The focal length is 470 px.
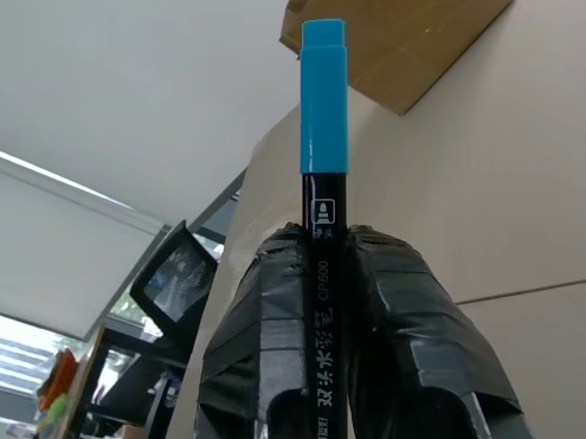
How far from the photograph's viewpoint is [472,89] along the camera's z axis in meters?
0.370

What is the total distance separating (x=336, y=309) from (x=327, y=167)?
28 mm

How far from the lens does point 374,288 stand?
69mm

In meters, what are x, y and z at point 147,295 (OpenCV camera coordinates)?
(-0.356, 0.185, 1.132)

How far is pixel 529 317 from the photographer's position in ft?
0.806

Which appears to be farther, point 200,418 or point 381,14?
point 381,14

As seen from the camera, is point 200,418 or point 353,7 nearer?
point 200,418

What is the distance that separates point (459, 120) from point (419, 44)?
0.074m

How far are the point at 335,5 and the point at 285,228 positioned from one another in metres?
0.317

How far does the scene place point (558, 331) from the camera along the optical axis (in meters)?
0.230

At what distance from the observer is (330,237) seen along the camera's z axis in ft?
0.300

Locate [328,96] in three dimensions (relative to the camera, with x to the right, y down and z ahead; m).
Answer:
(0.007, -0.025, 0.096)

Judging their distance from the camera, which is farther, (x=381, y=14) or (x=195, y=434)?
(x=381, y=14)

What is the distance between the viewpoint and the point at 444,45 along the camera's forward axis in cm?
38.7

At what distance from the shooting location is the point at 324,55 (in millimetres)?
97

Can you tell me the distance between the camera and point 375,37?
382mm

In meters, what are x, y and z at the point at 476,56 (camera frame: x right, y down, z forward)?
(0.150, -0.134, 0.382)

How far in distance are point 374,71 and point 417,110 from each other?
0.183ft

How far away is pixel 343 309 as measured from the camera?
87 mm

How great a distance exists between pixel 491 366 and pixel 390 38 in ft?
1.201

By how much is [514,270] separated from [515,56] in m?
0.172
